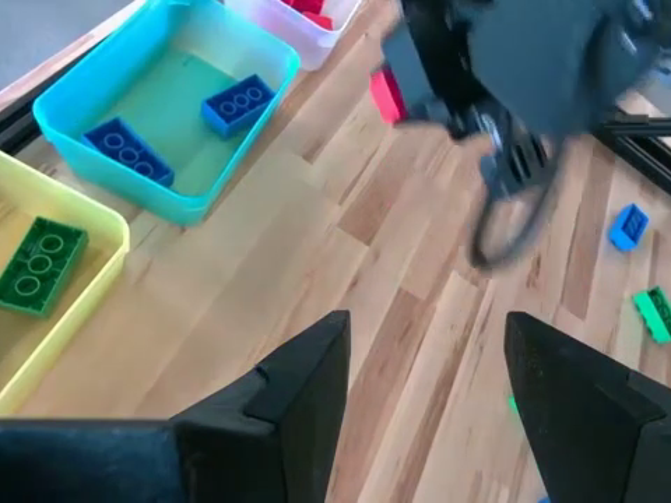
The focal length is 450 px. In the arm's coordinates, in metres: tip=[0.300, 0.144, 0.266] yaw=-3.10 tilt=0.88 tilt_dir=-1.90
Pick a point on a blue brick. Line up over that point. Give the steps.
Blue brick: at (113, 139)
Going straight down, the gripper lands at: (261, 429)
Gap right in the image ~ -0.144 m
Gap up in the image ~ 0.206 m
Image right, in the arm's axes = (cos(yaw), sin(yaw)) = (cos(-3.10), sin(-3.10)) = (-0.999, -0.042)
Image up, in the arm's axes = (-sin(yaw), cos(yaw)) = (0.042, -0.999)
Move = gap right * image right + gap up * image up = -0.144 * (-0.999, -0.042) + 0.206 * (0.042, -0.999) = (0.153, -0.200) m
New position = tip + move = (0.300, 0.144) + (0.153, -0.200) = (0.453, -0.056) m
Distance to move = sqrt(0.153**2 + (-0.200)**2) = 0.252 m
Lined up before moving (within 0.02 m)? 0.252 >= 0.02, so no
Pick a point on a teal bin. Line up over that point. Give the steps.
Teal bin: at (185, 49)
Going straight down, the gripper lands at: (261, 429)
Gap right in the image ~ -0.116 m
Gap up in the image ~ 0.337 m
Image right, in the arm's axes = (cos(yaw), sin(yaw)) = (cos(-3.10), sin(-3.10)) = (-0.999, -0.042)
Image up, in the arm's axes = (-sin(yaw), cos(yaw)) = (0.042, -0.999)
Move = gap right * image right + gap up * image up = -0.116 * (-0.999, -0.042) + 0.337 * (0.042, -0.999) = (0.130, -0.332) m
New position = tip + move = (0.300, 0.144) + (0.130, -0.332) = (0.430, -0.188) m
Distance to move = sqrt(0.130**2 + (-0.332)**2) = 0.357 m
Lined up before moving (within 0.02 m)? 0.357 >= 0.02, so no
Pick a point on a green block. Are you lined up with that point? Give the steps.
Green block: at (30, 287)
Going straight down, the gripper lands at: (261, 429)
Gap right in the image ~ -0.166 m
Gap up in the image ~ 0.082 m
Image right, in the arm's axes = (cos(yaw), sin(yaw)) = (cos(-3.10), sin(-3.10)) = (-0.999, -0.042)
Image up, in the arm's axes = (-sin(yaw), cos(yaw)) = (0.042, -0.999)
Move = gap right * image right + gap up * image up = -0.166 * (-0.999, -0.042) + 0.082 * (0.042, -0.999) = (0.169, -0.075) m
New position = tip + move = (0.300, 0.144) + (0.169, -0.075) = (0.469, 0.069) m
Distance to move = sqrt(0.169**2 + (-0.075)**2) = 0.185 m
Lined up (within 0.02 m)? 0.185 >= 0.02, so no
